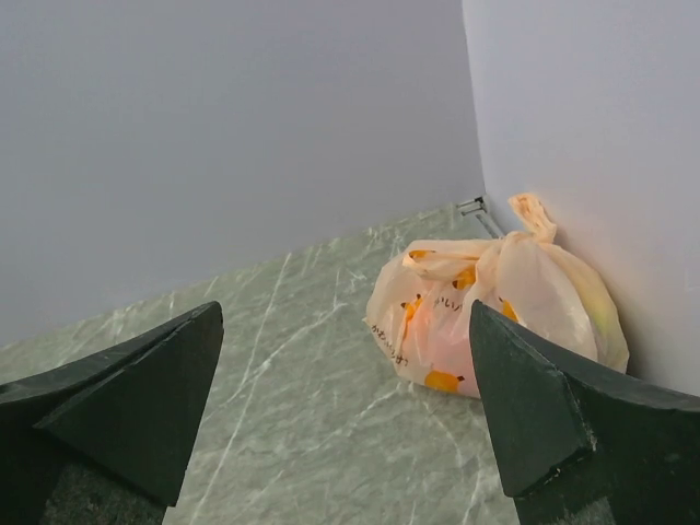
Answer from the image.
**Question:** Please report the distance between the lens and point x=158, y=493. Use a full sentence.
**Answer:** Measured from the camera, point x=158, y=493 is 10.3 cm away.

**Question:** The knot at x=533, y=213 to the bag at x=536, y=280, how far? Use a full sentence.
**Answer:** The direct distance between the knot at x=533, y=213 and the bag at x=536, y=280 works out to 18.4 cm.

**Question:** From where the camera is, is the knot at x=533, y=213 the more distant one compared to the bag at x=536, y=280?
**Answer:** yep

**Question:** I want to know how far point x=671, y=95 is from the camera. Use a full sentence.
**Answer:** Measured from the camera, point x=671, y=95 is 31.9 cm away.

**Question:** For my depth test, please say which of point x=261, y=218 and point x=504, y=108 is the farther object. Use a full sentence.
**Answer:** Seen from the camera, of point x=261, y=218 and point x=504, y=108 the further one is point x=261, y=218.

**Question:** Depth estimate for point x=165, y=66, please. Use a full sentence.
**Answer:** The camera sees point x=165, y=66 at a depth of 62.6 cm.

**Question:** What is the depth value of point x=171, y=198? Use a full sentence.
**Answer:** The depth of point x=171, y=198 is 74.0 cm.

